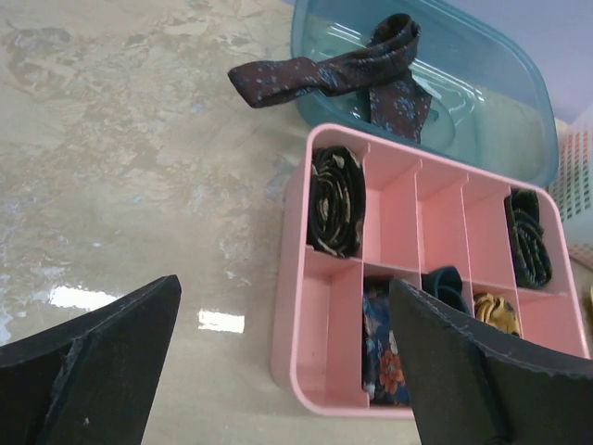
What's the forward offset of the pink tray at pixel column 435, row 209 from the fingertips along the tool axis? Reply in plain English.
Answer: Along where the gripper points, the separation between its tips and the pink tray at pixel column 435, row 209 is 20.2 centimeters.
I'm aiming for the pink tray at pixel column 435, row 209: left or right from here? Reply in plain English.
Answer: In this image, the pink tray at pixel column 435, row 209 sits on the gripper's right.
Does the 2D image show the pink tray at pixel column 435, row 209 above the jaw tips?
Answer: Yes.
